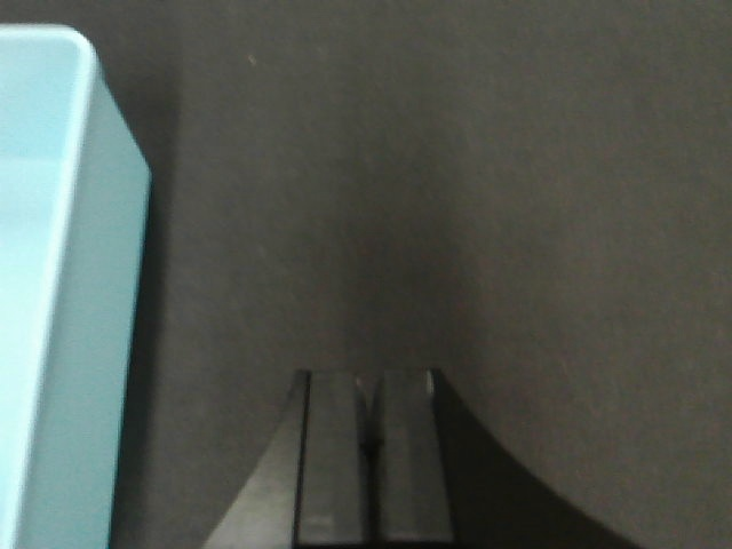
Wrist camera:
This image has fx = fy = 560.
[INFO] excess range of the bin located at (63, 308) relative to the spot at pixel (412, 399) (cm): 11.4
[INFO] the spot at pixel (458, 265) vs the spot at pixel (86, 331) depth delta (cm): 7.4
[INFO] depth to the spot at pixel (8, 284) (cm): 30.0
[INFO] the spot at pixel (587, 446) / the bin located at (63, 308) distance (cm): 24.6
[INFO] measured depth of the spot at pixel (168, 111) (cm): 32.7
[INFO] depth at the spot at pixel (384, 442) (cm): 8.7
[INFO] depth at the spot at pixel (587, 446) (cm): 28.3
